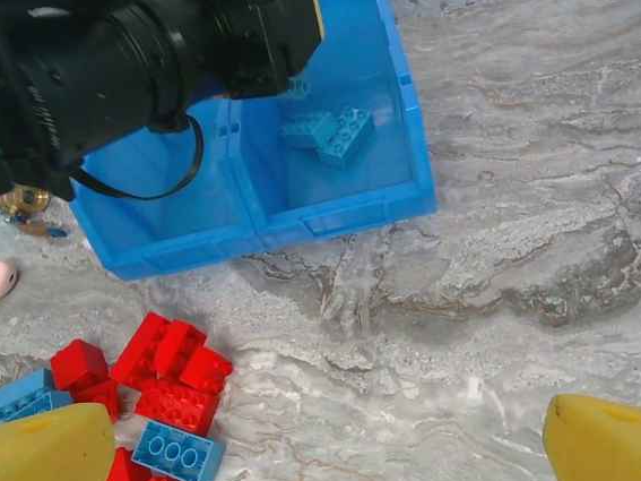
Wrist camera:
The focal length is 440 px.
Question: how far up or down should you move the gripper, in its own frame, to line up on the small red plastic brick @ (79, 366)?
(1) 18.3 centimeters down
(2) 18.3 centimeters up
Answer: 1

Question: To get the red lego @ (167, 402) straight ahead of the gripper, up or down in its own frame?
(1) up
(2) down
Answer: 2

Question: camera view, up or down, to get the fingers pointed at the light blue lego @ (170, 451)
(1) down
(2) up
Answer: 1

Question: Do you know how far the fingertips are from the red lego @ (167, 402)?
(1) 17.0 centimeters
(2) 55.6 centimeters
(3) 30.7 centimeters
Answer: 3

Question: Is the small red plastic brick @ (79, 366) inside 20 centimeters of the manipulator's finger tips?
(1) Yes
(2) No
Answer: 2

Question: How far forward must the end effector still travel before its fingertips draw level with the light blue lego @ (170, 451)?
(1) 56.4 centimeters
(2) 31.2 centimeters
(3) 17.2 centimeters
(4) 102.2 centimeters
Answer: 3

